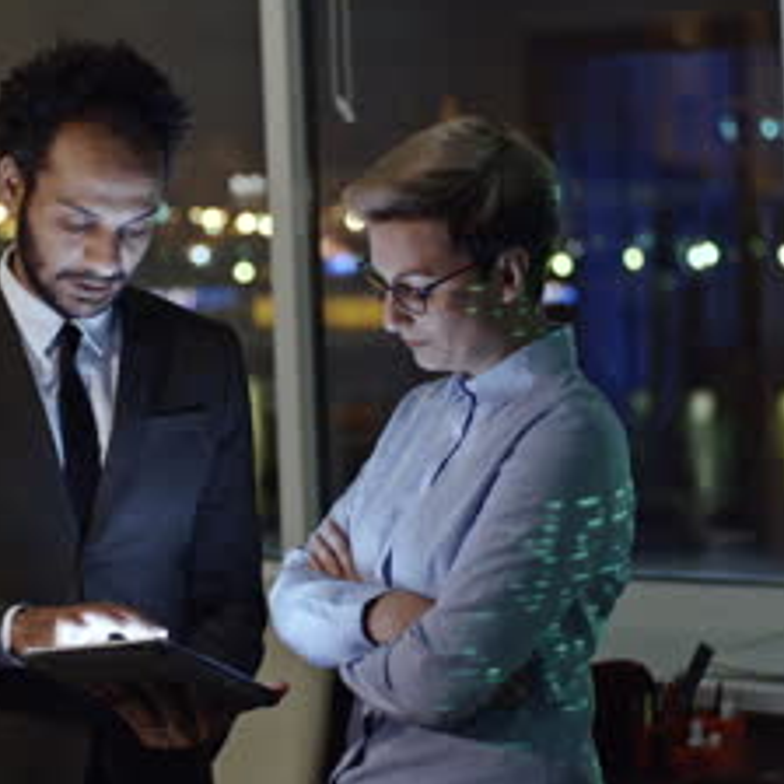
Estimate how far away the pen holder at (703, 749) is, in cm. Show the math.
Endpoints: (670, 747), (746, 747)
Real span ≈ 11.7 cm
Apparent span = 746 − 670 = 76 px
Focal length ≈ 2010 px
Distance = focal length × real span ÷ apparent span = 2010 × 11.7 ÷ 76 = 309.4 cm
